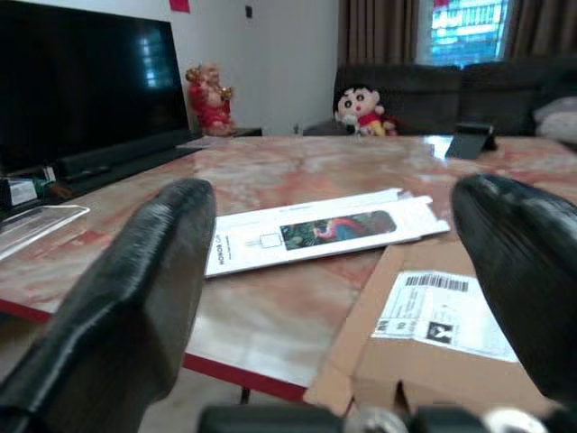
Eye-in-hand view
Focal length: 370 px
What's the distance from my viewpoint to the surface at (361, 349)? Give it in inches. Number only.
10.2
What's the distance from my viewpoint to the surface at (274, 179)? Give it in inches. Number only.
27.7
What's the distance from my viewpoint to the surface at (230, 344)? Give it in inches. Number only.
11.0
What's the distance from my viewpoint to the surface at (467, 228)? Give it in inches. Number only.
3.6
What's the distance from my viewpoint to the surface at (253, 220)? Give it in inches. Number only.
17.2
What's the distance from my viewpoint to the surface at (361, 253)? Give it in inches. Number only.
15.8
